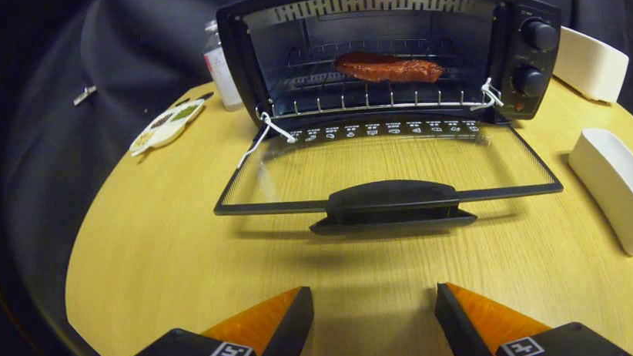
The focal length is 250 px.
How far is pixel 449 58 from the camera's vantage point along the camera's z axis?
28.3cm

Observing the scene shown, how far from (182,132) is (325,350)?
43.3 centimetres

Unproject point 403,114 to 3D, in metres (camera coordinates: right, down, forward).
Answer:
(0.079, -0.071, 0.223)

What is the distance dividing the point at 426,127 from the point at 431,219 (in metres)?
0.107

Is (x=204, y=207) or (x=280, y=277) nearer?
(x=280, y=277)

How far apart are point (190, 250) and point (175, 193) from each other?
103 millimetres

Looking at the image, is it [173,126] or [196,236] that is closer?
[196,236]

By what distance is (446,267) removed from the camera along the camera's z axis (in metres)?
0.146

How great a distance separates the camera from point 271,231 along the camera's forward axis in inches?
8.04

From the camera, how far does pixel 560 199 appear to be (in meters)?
0.150

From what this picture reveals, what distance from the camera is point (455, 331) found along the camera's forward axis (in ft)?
0.277

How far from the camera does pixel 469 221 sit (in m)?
0.143

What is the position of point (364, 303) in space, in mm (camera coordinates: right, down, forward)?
(28, 93, 143)

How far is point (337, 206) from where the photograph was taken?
0.156 meters

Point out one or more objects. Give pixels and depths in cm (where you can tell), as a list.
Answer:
- small spoon-shaped tray (167, 125): 42.4 cm
- wire rack (371, 101)
- toaster oven (387, 52)
- long white dish (622, 191)
- bottle (219, 72): 35.8 cm
- black handle (390, 202): 14.8 cm

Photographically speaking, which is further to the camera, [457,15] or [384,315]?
[457,15]

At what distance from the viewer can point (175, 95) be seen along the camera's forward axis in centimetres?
69.5

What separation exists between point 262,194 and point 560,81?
26.08 inches
